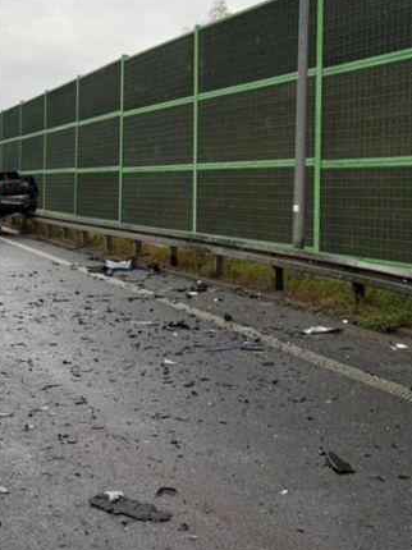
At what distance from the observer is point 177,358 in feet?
21.2

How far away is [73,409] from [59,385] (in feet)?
2.18

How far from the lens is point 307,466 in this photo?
13.0 feet

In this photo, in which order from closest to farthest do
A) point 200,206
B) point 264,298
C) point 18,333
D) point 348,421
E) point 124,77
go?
point 348,421
point 18,333
point 264,298
point 200,206
point 124,77

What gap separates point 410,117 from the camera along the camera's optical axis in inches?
346

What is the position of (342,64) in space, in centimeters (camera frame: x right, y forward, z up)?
(209, 994, 323)

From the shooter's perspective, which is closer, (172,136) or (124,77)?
(172,136)

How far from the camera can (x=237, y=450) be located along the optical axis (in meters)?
4.21

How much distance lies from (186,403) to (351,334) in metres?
2.90

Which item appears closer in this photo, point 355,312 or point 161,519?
point 161,519

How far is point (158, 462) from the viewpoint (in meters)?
4.03

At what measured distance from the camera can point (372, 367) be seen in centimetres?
603

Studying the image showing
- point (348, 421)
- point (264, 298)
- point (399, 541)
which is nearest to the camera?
point (399, 541)

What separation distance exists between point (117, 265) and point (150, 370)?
24.5ft

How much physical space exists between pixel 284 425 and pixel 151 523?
1.54 meters

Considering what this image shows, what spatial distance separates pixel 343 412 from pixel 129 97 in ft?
47.8

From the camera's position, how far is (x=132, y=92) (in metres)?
17.7

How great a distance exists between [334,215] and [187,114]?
5638 mm

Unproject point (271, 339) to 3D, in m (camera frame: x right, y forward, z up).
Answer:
(0.70, 7.21, -0.66)

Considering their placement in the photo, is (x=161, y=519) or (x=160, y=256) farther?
(x=160, y=256)

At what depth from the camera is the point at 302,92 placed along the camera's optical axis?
984cm

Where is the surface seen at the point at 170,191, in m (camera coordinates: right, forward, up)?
(-0.81, 15.51, 1.96)

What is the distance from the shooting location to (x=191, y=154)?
14492mm
